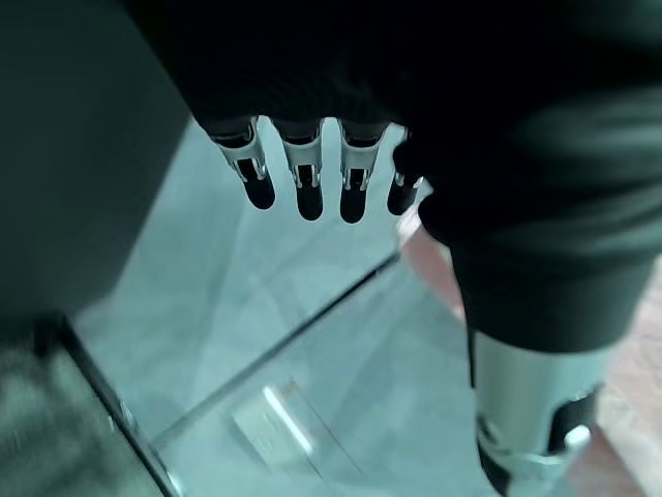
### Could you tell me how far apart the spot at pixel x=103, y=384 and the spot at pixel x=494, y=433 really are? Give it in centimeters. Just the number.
66.5

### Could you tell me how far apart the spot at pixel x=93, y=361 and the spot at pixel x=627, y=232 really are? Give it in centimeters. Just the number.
73.3

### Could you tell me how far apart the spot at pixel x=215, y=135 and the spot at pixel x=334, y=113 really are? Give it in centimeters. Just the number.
4.9

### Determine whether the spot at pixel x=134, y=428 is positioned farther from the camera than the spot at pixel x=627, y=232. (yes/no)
yes

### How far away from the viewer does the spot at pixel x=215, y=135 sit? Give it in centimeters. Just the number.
10.2

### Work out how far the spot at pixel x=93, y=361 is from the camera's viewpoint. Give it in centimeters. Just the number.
57.7

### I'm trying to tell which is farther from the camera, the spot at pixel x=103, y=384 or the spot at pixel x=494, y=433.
spot at pixel x=103, y=384

